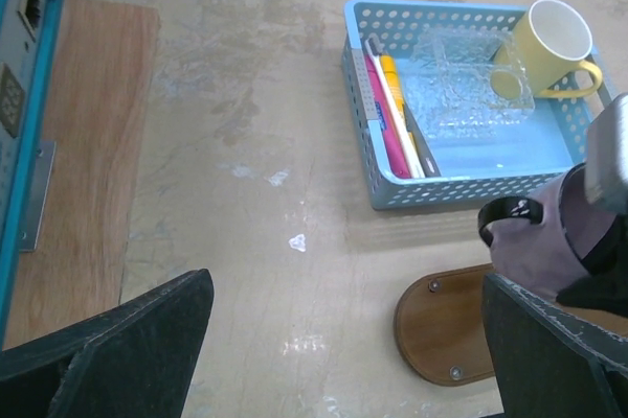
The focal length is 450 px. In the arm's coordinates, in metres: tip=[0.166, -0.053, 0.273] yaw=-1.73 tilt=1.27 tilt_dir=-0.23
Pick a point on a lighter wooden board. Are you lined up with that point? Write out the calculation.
Lighter wooden board: at (67, 284)
Where the gripper would land if lowered vertically: (286, 359)
Gap right in the image ≈ -0.179 m
Gap up in the image ≈ 0.048 m
Image right, in the arm's axes = (cos(yaw), sin(yaw)) = (cos(-1.73), sin(-1.73)) = (-0.159, -0.987)
Image up, in the arm's axes = (-sin(yaw), cos(yaw)) = (0.987, -0.159)
Move = gap right * image right + gap up * image up = -0.179 * (-0.159, -0.987) + 0.048 * (0.987, -0.159) = (0.076, 0.169) m
Goal = tip + move = (0.166, -0.053) + (0.076, 0.169) = (0.242, 0.116) m
Distance to move = sqrt(0.076^2 + 0.169^2) = 0.185 m
Lined up (within 0.02 m)? 0.185 >= 0.02, so no
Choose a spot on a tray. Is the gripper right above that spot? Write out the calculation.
Tray: at (523, 151)
Where the gripper would land if lowered vertically: (286, 359)
Gap right in the image ≈ 0.261 m
Gap up in the image ≈ 0.246 m
Image right, in the arm's axes = (cos(yaw), sin(yaw)) = (cos(-1.73), sin(-1.73)) = (-0.159, -0.987)
Image up, in the arm's axes = (-sin(yaw), cos(yaw)) = (0.987, -0.159)
Move = gap right * image right + gap up * image up = 0.261 * (-0.159, -0.987) + 0.246 * (0.987, -0.159) = (0.201, -0.297) m
Goal = tip + move = (0.166, -0.053) + (0.201, -0.297) = (0.367, -0.350) m
Distance to move = sqrt(0.201^2 + (-0.297)^2) = 0.359 m
Lined up (within 0.02 m)? 0.359 >= 0.02, so no
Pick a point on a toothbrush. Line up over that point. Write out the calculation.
Toothbrush: at (397, 117)
Where the gripper would land if lowered vertically: (286, 359)
Gap right in the image ≈ 0.093 m
Gap up in the image ≈ 0.242 m
Image right, in the arm's axes = (cos(yaw), sin(yaw)) = (cos(-1.73), sin(-1.73)) = (-0.159, -0.987)
Image up, in the arm's axes = (-sin(yaw), cos(yaw)) = (0.987, -0.159)
Move = gap right * image right + gap up * image up = 0.093 * (-0.159, -0.987) + 0.242 * (0.987, -0.159) = (0.224, -0.130) m
Goal = tip + move = (0.166, -0.053) + (0.224, -0.130) = (0.390, -0.183) m
Distance to move = sqrt(0.224^2 + (-0.130)^2) = 0.259 m
Lined up before moving (within 0.02 m)? 0.259 >= 0.02, so no
